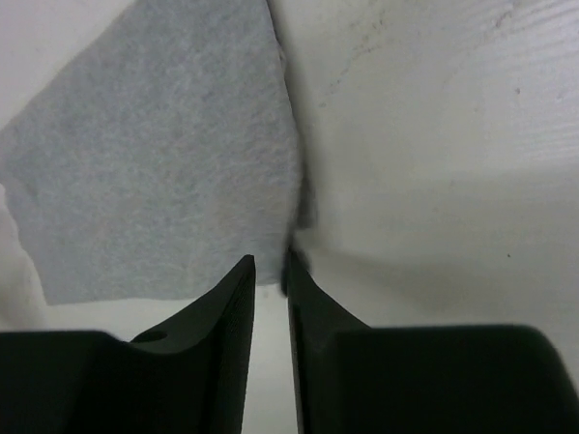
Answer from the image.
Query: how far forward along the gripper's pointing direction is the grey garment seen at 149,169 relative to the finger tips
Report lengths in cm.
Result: Around 9.1 centimetres
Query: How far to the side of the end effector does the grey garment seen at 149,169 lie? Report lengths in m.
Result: Left by 0.077 metres
